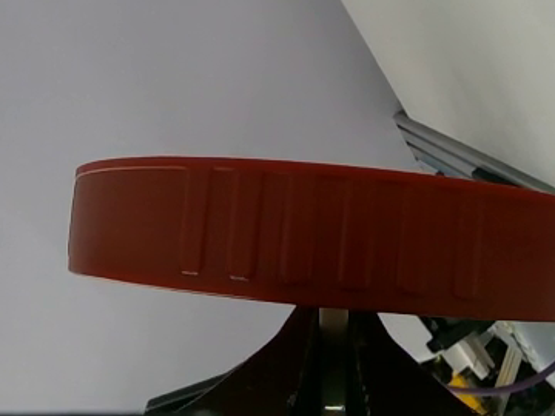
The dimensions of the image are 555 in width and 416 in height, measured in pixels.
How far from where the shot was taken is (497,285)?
0.09 meters

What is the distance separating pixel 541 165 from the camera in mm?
477

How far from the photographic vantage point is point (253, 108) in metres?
0.76

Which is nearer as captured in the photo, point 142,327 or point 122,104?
point 122,104

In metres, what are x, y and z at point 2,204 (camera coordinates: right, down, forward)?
(-0.312, -0.005, 0.730)

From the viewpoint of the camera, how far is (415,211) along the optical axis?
0.278ft

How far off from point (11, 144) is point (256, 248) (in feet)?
2.27

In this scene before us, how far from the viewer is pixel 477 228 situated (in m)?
0.09

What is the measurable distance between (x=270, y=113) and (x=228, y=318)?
29.2 cm

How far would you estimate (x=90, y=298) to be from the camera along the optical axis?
0.80m

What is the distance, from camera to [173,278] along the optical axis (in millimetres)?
92

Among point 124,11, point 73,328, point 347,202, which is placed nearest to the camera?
point 347,202

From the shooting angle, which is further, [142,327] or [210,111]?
[142,327]

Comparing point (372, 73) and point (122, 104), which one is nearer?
point (122, 104)

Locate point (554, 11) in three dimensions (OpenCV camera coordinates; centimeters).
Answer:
(15.6, -11.2, 32.4)

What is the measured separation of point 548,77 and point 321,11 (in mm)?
409

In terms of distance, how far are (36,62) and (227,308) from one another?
38.9 centimetres

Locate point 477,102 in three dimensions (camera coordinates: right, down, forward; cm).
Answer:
(17.6, -9.3, 51.5)

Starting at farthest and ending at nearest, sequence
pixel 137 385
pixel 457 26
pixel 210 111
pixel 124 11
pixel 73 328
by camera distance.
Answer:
pixel 137 385, pixel 73 328, pixel 210 111, pixel 124 11, pixel 457 26

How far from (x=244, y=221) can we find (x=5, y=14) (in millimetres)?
671

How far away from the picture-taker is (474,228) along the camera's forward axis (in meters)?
0.09

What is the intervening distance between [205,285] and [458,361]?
4.696 ft

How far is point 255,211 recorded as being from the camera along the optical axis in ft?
0.28
